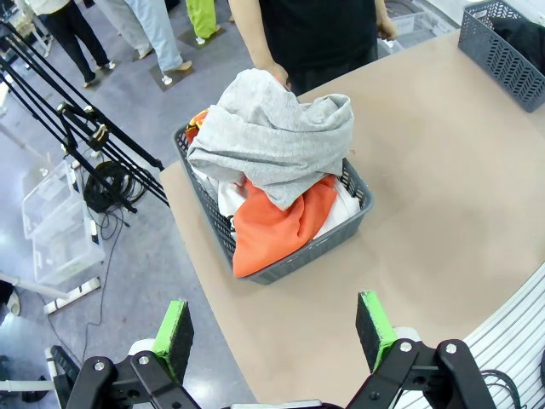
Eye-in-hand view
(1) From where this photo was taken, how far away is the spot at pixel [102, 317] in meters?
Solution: 1.46
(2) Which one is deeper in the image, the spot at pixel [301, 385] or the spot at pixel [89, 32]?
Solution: spot at pixel [89, 32]
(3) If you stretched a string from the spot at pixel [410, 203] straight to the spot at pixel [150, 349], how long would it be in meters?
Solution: 0.52
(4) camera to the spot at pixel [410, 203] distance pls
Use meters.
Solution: 0.52
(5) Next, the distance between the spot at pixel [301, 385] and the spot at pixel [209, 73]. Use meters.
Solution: 2.07
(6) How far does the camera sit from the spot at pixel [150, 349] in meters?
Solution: 0.10
